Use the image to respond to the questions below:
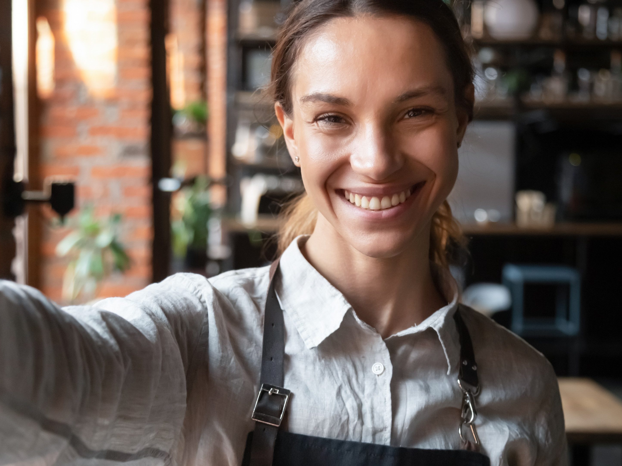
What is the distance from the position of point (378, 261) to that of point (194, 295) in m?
0.29

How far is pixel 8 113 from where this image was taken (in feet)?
5.74

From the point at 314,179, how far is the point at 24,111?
271 cm

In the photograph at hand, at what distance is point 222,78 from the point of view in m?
6.92

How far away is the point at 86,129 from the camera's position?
11.3 ft

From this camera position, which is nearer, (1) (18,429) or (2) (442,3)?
(1) (18,429)

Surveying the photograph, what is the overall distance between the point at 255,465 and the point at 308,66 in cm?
56

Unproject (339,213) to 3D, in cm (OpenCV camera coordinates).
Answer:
(4, -3, 102)

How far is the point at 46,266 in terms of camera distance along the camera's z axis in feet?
11.2

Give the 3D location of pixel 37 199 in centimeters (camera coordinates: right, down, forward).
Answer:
(-66, -8, 171)

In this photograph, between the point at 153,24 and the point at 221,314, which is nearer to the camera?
the point at 221,314

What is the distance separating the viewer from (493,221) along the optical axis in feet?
19.4

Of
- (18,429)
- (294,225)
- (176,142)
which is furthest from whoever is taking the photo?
(176,142)

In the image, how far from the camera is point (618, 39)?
19.9 feet

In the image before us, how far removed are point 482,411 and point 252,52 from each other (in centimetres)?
567

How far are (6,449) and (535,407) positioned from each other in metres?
0.81

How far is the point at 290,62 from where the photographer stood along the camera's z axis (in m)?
1.10

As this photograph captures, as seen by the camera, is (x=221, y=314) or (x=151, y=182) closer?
(x=221, y=314)

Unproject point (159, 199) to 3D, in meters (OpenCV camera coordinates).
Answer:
(-0.77, -0.17, 3.61)

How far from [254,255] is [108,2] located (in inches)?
99.2

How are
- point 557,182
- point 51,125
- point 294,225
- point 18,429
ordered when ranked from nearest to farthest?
point 18,429 → point 294,225 → point 51,125 → point 557,182

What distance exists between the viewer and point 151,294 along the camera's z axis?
92 centimetres

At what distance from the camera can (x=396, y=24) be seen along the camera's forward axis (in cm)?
98
